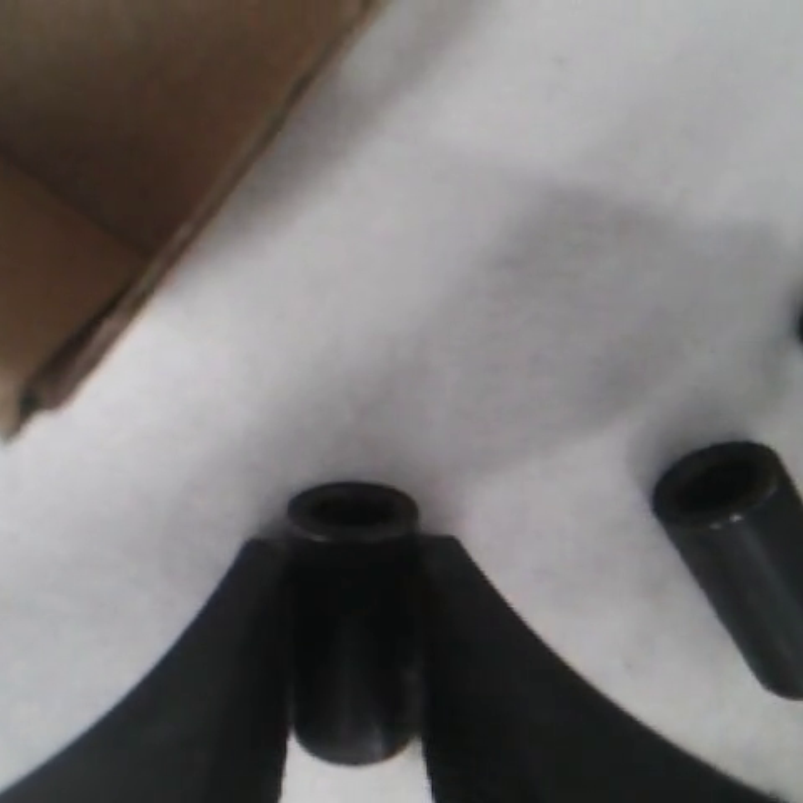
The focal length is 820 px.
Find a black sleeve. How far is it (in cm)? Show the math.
Position in the image: (355, 623)
Edge pixels: (353, 482), (353, 765)
Apparent size = 765 - 482 = 283 px
Physical size ≈ 3.6 cm
Distance = focal length · physical size / apparent size = 820 · 3.6 / 283 = 10.4 cm
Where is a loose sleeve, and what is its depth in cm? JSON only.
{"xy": [762, 569], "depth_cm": 11.1}
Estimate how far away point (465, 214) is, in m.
0.111
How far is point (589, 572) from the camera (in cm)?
12.7
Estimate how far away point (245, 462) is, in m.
0.118
